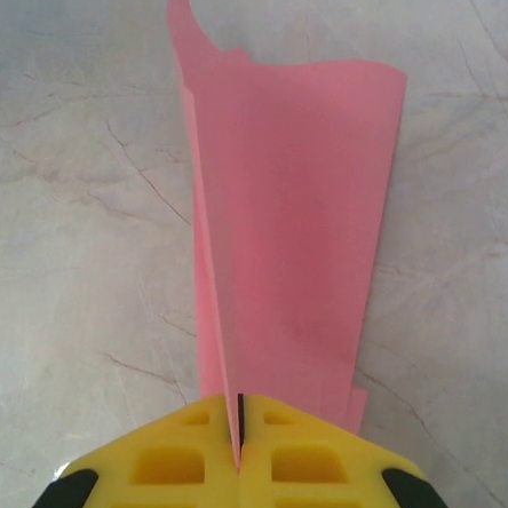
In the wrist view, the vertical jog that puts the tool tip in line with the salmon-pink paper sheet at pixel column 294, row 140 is 4cm up.
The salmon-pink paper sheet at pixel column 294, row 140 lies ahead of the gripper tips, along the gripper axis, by 8cm.
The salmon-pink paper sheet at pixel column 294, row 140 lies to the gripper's right.
